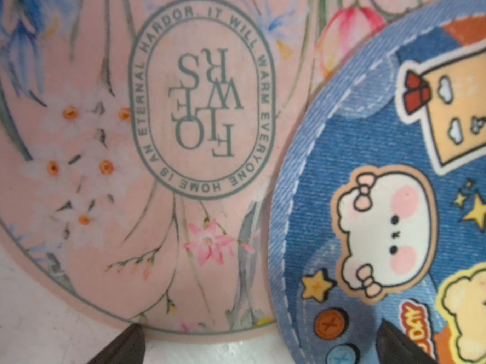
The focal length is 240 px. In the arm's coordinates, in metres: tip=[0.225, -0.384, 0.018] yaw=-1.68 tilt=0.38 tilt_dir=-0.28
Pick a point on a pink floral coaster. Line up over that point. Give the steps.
Pink floral coaster: pixel (100, 160)
Going straight down, the gripper lands at: (257, 330)
Offset right in the picture ~ -0.059 m
Offset up in the picture ~ 0.066 m
Picture right, in the arm's axes = (cos(yaw), sin(yaw)) = (cos(-1.68), sin(-1.68)) = (-0.109, -0.994)
Picture up, in the arm's axes = (-sin(yaw), cos(yaw)) = (0.994, -0.109)
Move = offset right * picture right + offset up * picture up = -0.059 * (-0.109, -0.994) + 0.066 * (0.994, -0.109) = (0.072, 0.051) m
New position = tip + move = (0.225, -0.384) + (0.072, 0.051) = (0.297, -0.333) m
Distance to move = sqrt(0.072**2 + 0.051**2) = 0.088 m
Lined up before the move (within 0.02 m)? 0.088 >= 0.02, so no
